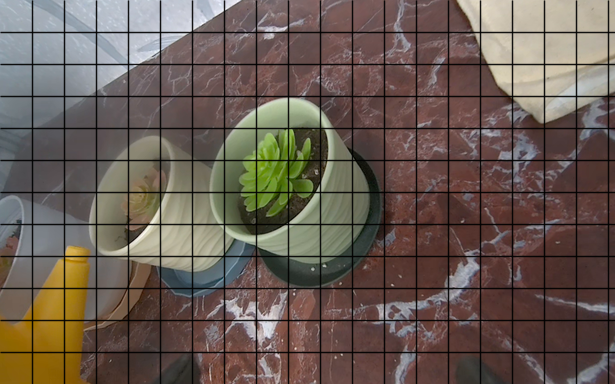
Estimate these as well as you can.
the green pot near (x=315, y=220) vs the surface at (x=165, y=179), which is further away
surface at (x=165, y=179)
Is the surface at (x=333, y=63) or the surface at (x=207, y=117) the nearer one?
surface at (x=333, y=63)
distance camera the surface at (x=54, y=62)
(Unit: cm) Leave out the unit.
60.6
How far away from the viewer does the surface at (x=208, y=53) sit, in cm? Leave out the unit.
48.2
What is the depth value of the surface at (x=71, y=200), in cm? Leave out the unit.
52.9
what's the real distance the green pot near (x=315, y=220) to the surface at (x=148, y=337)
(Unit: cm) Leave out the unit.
26.8
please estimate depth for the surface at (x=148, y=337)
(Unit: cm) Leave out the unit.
34.6
